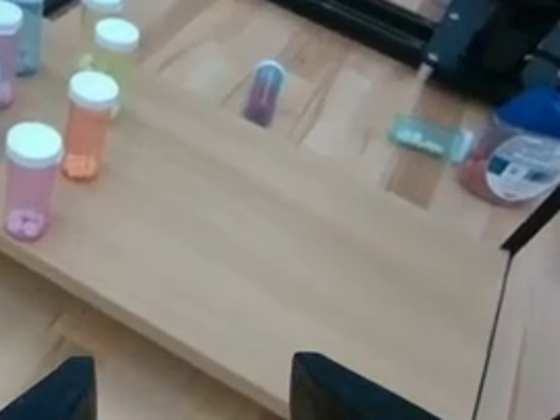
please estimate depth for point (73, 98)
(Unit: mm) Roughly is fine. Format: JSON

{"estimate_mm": 345}

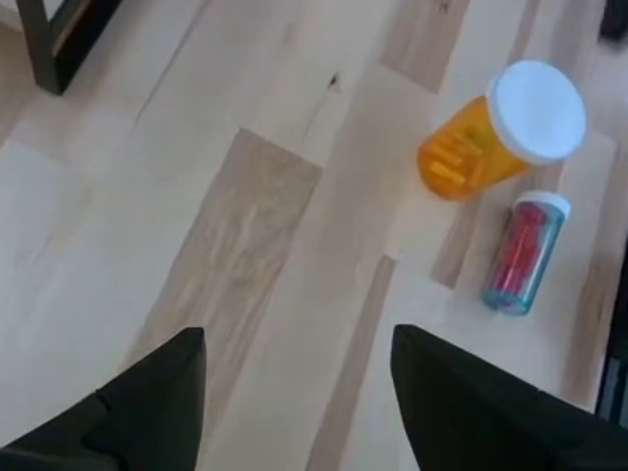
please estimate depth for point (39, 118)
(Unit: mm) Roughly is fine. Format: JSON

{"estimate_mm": 216}

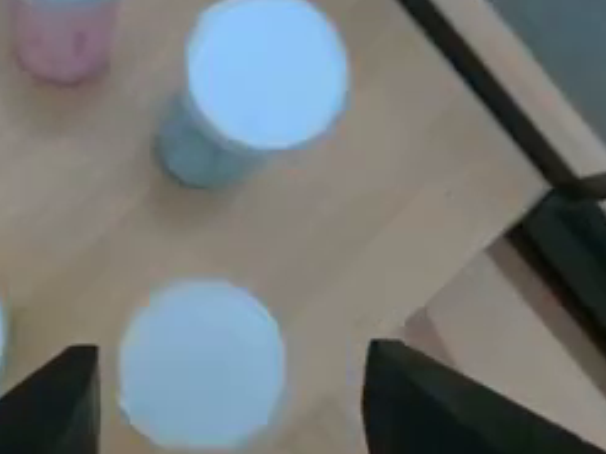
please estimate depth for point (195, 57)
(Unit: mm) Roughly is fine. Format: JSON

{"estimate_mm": 128}

